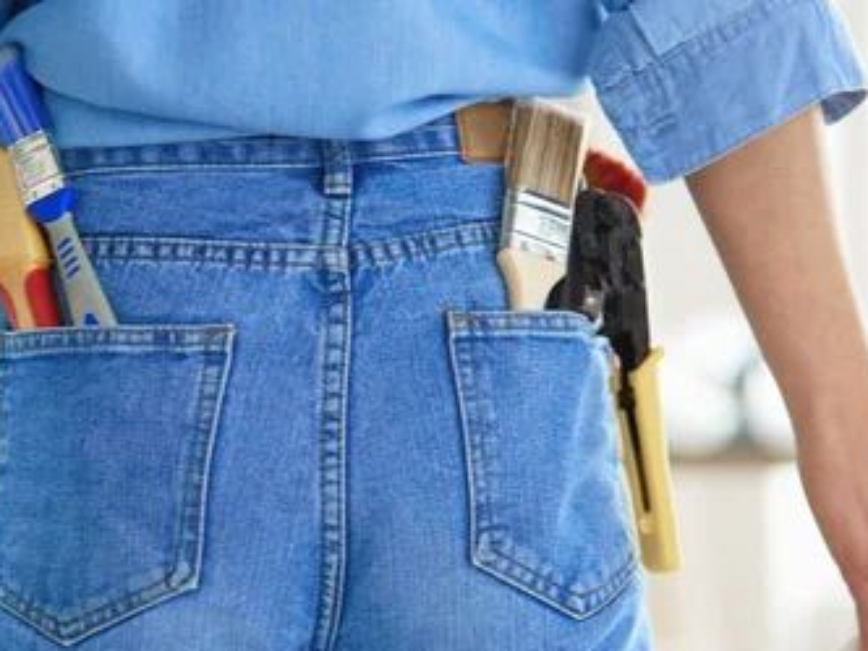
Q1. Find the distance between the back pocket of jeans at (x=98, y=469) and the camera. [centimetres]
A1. Around 148.2 cm.

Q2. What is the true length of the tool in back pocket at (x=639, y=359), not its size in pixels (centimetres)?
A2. 20.7 cm or so.

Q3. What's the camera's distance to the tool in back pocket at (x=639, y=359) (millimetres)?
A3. Its depth is about 1624 mm.

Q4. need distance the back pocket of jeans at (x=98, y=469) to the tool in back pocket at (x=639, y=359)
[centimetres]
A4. The distance is about 32.2 cm.

